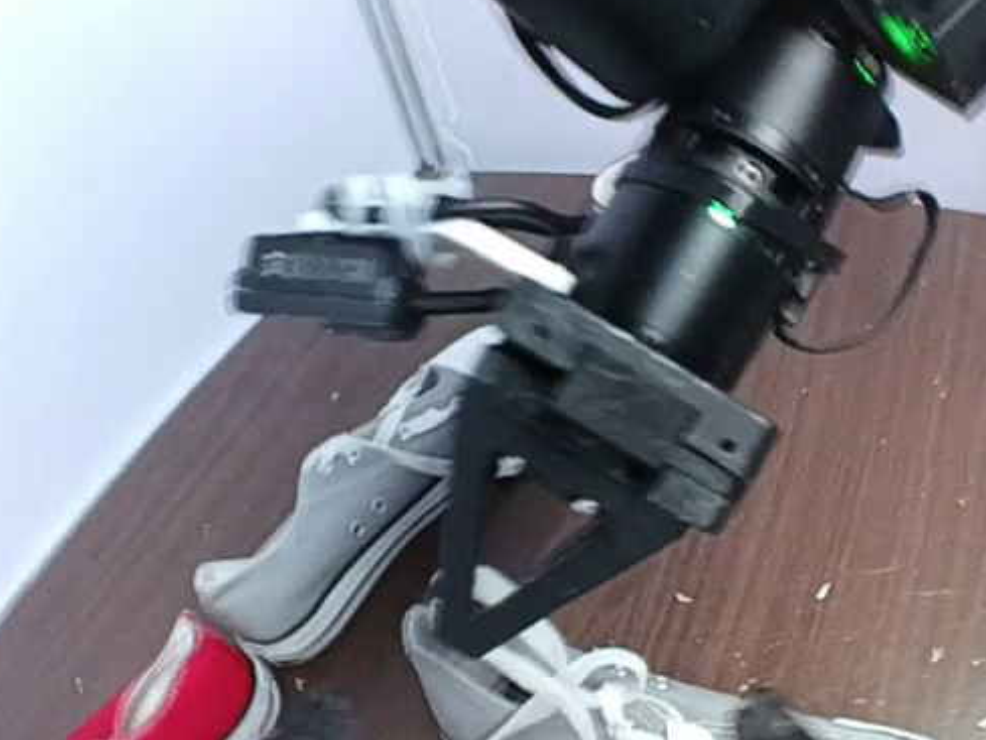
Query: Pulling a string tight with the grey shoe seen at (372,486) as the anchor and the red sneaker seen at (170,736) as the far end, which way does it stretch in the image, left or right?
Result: Left.
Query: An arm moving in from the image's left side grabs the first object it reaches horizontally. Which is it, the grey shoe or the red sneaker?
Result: The red sneaker.
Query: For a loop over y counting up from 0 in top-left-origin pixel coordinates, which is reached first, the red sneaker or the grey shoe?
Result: The grey shoe.
